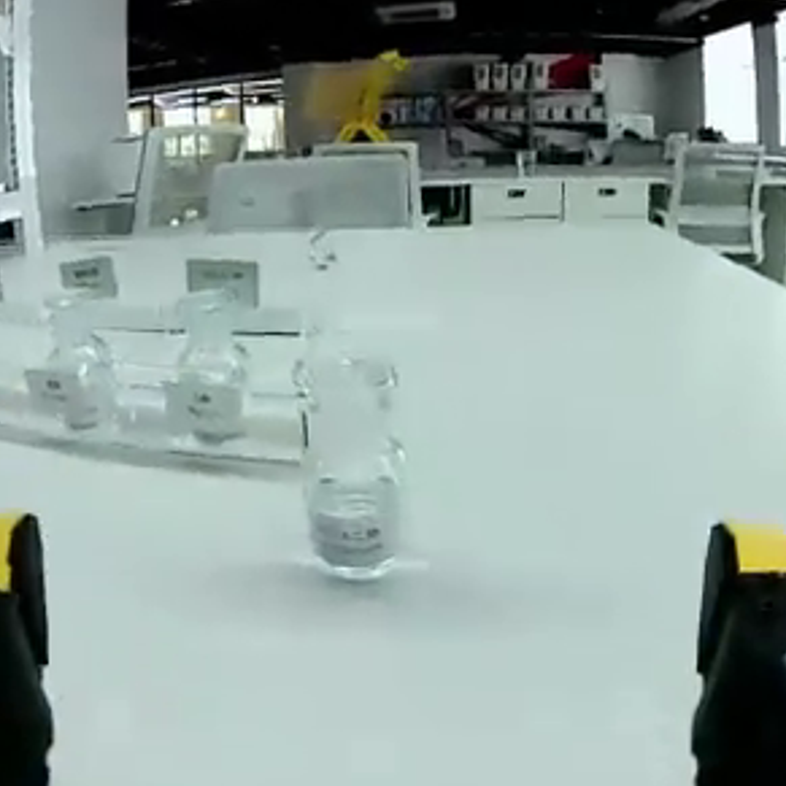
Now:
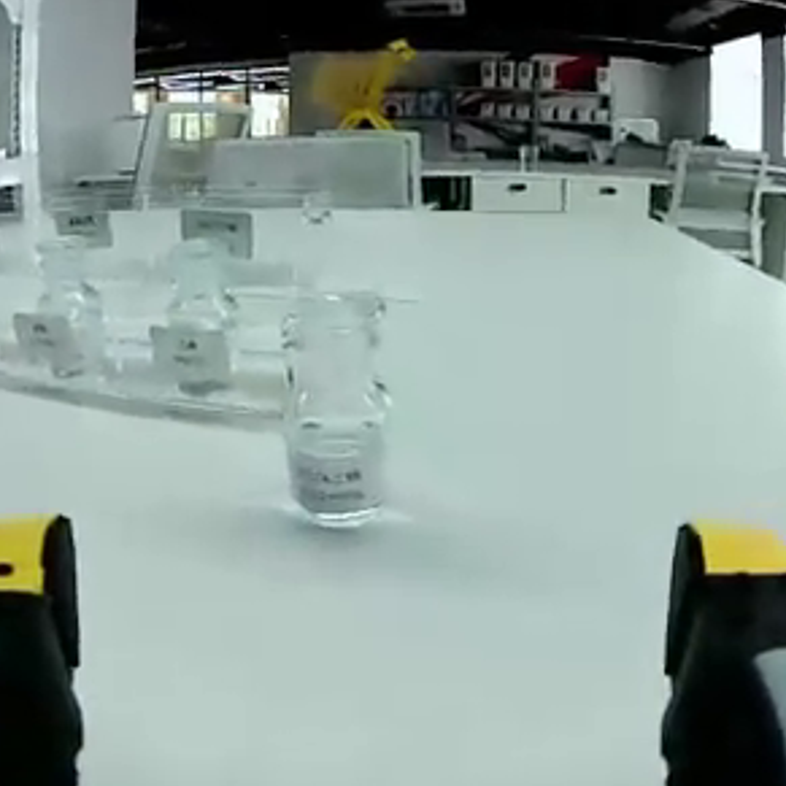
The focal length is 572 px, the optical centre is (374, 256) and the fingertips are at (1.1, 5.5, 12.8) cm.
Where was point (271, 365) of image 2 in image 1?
[283, 410]
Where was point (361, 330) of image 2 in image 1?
[374, 394]
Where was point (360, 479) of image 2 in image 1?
[379, 535]
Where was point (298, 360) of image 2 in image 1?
[312, 424]
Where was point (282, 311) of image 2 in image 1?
[292, 357]
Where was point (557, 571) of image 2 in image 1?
[573, 610]
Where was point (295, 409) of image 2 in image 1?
[313, 467]
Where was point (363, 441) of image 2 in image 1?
[380, 497]
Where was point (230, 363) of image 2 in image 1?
[242, 409]
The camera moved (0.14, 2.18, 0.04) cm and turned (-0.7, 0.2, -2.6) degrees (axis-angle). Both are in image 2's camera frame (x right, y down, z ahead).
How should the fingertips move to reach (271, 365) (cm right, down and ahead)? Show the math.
Same point in image 1: (283, 410)
Lens distortion: too large to triangulate
Depth: about 31.6 cm
Right of the camera: about -5.8 cm
Down from the camera: about 6.2 cm
Offset = (right, down, depth) - fingertips = (-5.8, 6.2, 31.6) - (1.1, 5.5, 12.8) = (-6.9, 0.7, 18.8) cm
If I closed now, would that point be between the fingertips? no
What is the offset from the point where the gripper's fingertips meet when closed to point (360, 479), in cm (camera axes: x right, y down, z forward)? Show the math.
Same point in image 1: (379, 535)
Lens distortion: too large to triangulate
Depth: about 21.4 cm
Right of the camera: about -0.6 cm
Down from the camera: about 8.8 cm
Offset = (right, down, depth) - fingertips = (-0.6, 8.8, 21.4) - (1.1, 5.5, 12.8) = (-1.7, 3.3, 8.6) cm
If I closed now, would that point be between the fingertips? no
